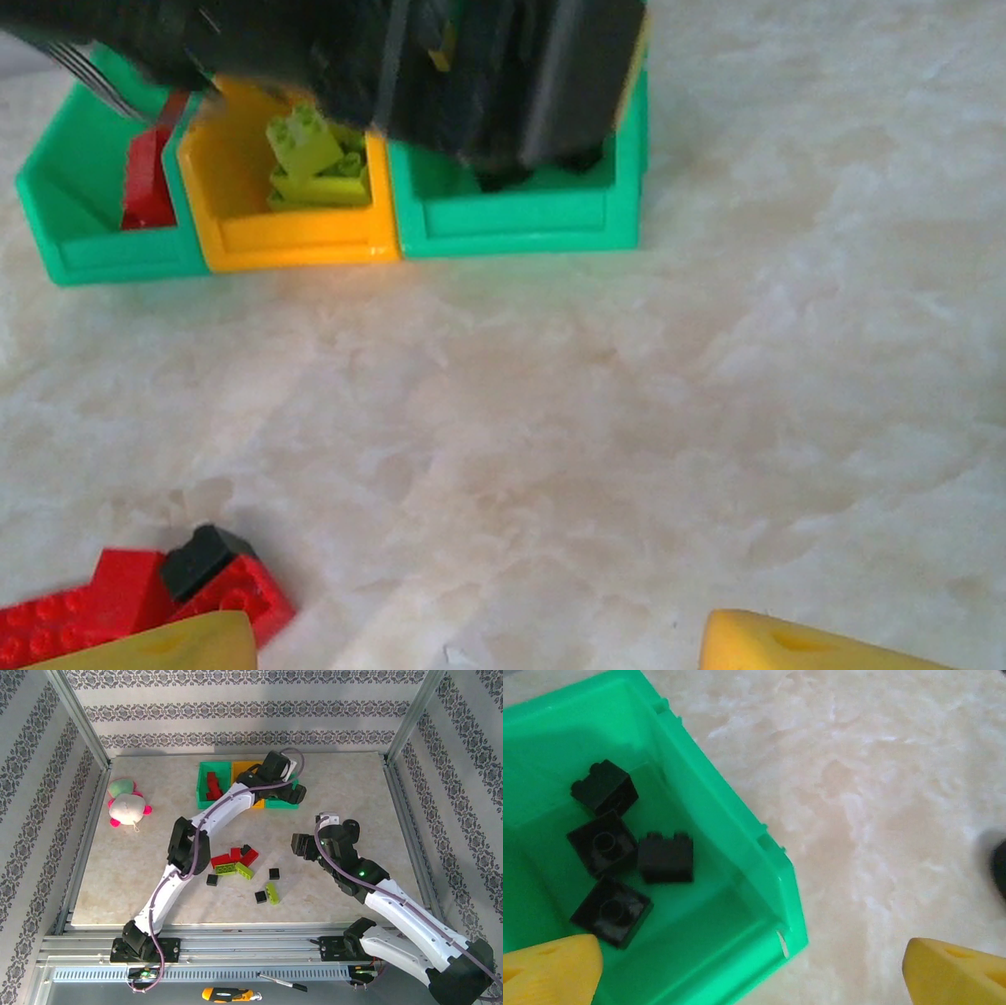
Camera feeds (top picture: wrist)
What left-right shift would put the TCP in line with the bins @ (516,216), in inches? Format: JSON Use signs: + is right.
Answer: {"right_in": 0.8}
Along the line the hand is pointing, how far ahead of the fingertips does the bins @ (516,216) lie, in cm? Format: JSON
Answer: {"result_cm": 25.8}
